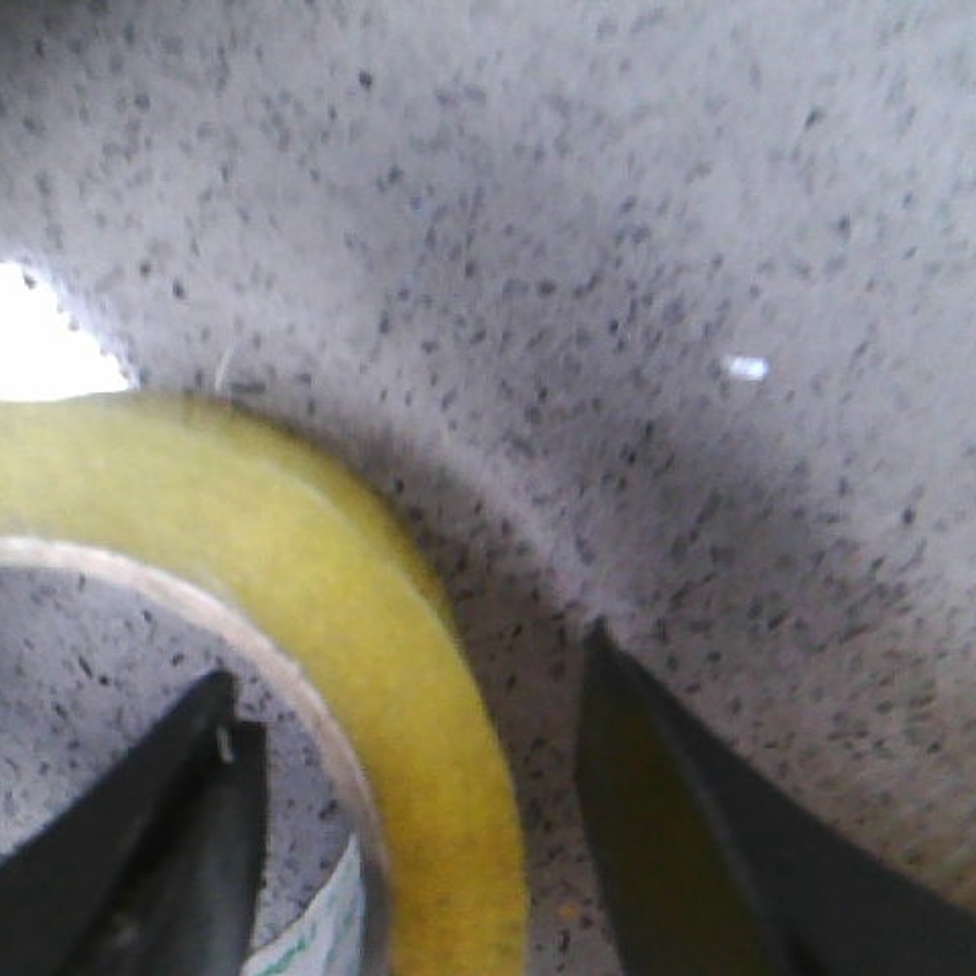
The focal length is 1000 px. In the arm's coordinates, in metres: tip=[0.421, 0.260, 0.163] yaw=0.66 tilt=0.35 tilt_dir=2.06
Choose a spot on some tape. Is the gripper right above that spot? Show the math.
Tape: at (190, 503)
Spot straight below the gripper: (424, 739)
Offset right in the image ≈ -0.024 m
Offset up in the image ≈ 0.028 m
Image right, in the arm's axes = (cos(yaw), sin(yaw)) = (cos(0.66), sin(0.66)) = (0.790, 0.613)
Image up, in the arm's axes = (-sin(yaw), cos(yaw)) = (-0.613, 0.790)
Move = offset right × image right + offset up × image up = -0.024 × (0.790, 0.613) + 0.028 × (-0.613, 0.790) = (-0.036, 0.007) m
New position = tip + move = (0.421, 0.260) + (-0.036, 0.007) = (0.385, 0.267) m
Distance to move = √((-0.036)² + 0.007²) = 0.037 m
Lined up (within 0.02 m)? 0.037 ≥ 0.02, so no
